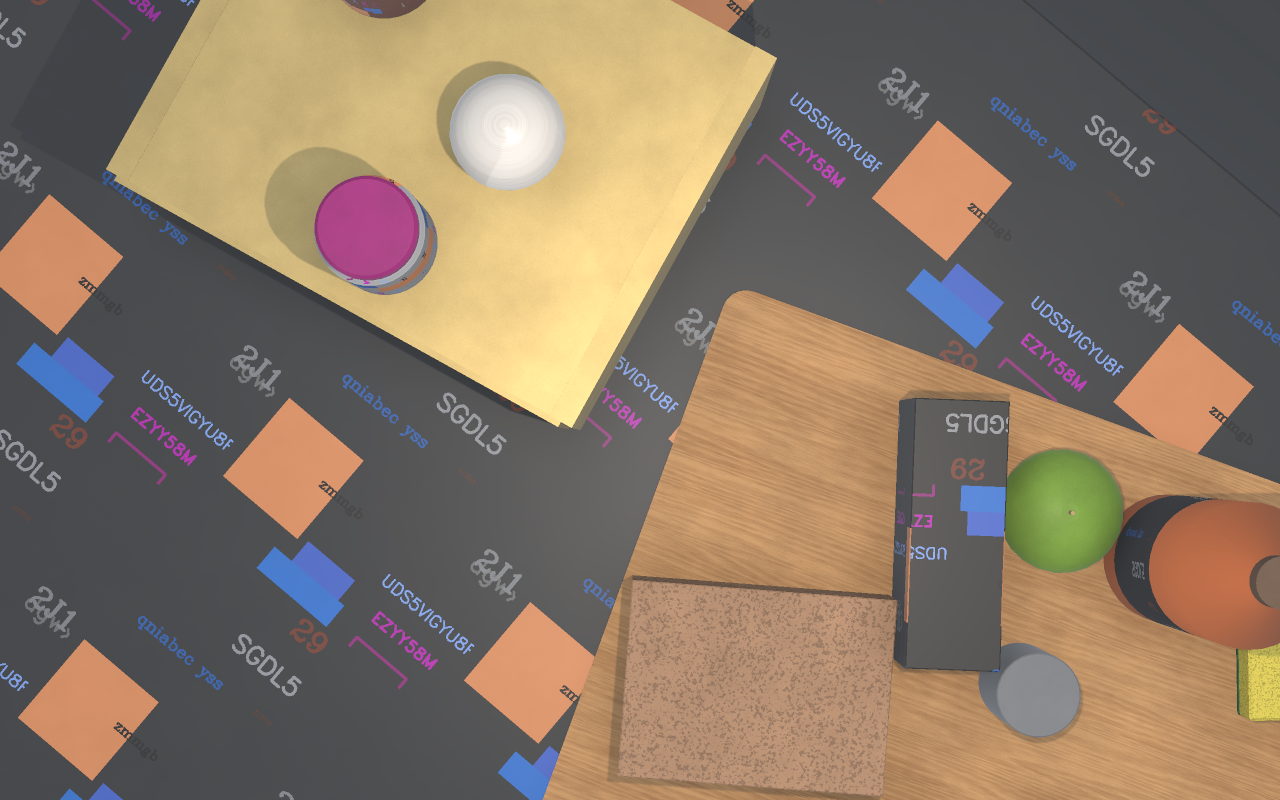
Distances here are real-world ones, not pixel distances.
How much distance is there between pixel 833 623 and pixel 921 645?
6.6 cm

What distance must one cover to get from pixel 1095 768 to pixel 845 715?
0.193m

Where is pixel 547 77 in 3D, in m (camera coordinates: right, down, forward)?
(-0.056, -0.195, 1.519)

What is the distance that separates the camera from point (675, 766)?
1661mm

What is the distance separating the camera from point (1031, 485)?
1662 mm

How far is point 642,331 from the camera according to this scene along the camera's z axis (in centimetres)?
173.3

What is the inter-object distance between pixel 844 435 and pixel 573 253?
0.986ft

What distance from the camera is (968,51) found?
1736mm

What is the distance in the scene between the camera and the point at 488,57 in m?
1.520

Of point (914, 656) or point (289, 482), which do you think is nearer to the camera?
point (914, 656)

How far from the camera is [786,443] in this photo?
1.729 m

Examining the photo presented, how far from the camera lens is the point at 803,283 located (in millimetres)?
1733

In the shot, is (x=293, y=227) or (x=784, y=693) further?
(x=784, y=693)

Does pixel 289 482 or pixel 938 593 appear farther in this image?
pixel 289 482

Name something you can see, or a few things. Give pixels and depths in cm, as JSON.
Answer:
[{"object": "ball", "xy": [507, 132], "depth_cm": 145.0}, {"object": "cylinder", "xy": [1031, 691], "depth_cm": 163.7}]

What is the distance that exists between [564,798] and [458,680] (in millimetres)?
109

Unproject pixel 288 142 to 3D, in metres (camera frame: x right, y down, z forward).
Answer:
(-0.212, -0.156, 1.519)

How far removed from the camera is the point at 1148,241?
1734 millimetres
